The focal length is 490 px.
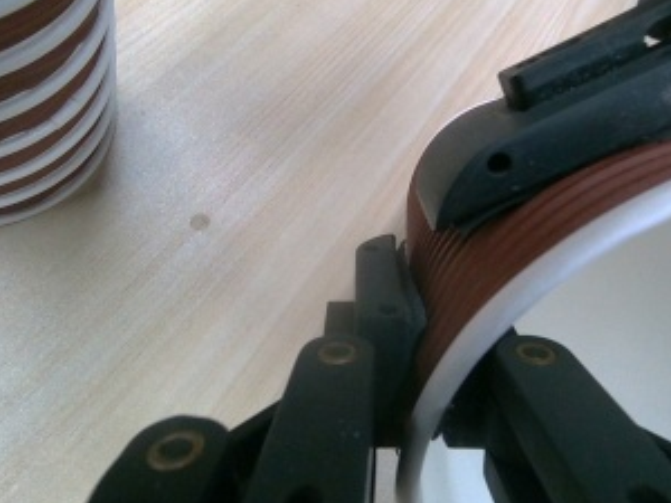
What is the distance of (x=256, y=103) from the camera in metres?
0.190

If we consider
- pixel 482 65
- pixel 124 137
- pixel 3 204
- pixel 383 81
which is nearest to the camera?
pixel 3 204

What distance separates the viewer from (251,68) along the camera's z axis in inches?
7.62

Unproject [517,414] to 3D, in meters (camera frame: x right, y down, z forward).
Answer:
(0.025, 0.022, 0.064)

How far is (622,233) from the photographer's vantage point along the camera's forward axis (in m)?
0.066

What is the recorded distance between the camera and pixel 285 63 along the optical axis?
20.0 cm

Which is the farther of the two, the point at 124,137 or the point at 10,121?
the point at 124,137

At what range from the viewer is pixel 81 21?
9.9 centimetres

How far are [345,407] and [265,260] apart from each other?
119mm

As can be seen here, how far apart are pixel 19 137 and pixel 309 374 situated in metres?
0.091

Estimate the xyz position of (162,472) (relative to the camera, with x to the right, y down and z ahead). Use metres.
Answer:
(-0.020, 0.025, 0.056)

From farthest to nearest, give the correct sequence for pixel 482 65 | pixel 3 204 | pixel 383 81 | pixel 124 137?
pixel 482 65 > pixel 383 81 > pixel 124 137 > pixel 3 204

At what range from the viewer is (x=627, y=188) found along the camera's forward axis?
0.068 m

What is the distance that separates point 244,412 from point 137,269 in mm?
58

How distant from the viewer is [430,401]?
3.01 inches

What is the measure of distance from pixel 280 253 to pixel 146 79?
0.259ft

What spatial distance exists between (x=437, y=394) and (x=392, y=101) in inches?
6.60

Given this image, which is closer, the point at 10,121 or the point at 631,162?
the point at 631,162

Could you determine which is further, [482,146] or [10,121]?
[10,121]

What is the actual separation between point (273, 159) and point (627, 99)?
134mm

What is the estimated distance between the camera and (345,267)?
0.617 feet

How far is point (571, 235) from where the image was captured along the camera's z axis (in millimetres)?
67

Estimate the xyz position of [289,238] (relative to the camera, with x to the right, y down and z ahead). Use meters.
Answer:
(-0.017, -0.005, 0.182)
